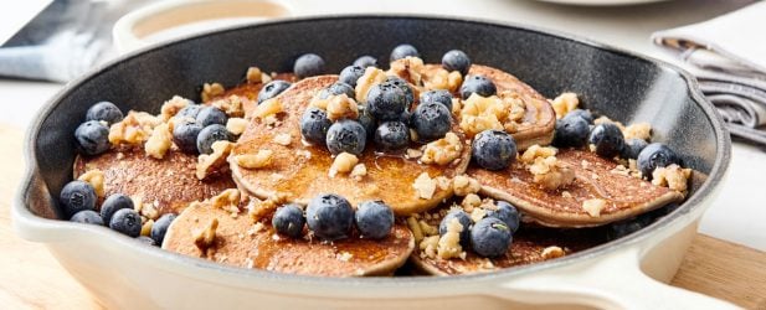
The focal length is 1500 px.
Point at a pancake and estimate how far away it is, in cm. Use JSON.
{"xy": [284, 247], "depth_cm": 53.6}
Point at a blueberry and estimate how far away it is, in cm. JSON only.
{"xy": [329, 216], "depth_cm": 52.7}
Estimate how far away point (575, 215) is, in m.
0.561
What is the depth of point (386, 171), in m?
0.567
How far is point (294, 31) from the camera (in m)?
0.712
